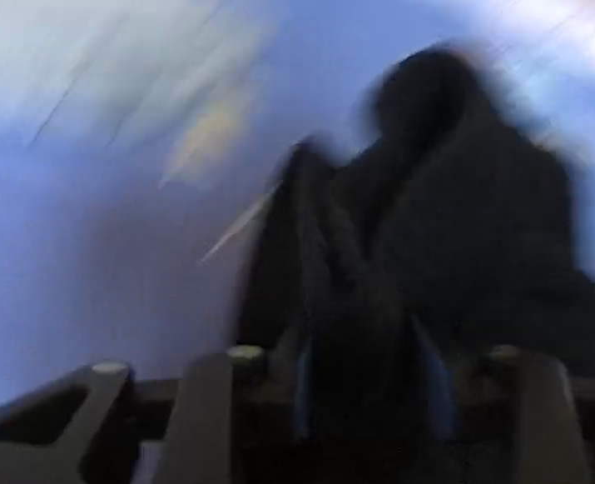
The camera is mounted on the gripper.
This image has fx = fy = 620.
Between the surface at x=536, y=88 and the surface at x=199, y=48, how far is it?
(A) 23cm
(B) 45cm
B
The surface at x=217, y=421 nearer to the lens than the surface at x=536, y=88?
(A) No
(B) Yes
B
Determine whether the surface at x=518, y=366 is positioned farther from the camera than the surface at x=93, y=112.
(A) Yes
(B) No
B
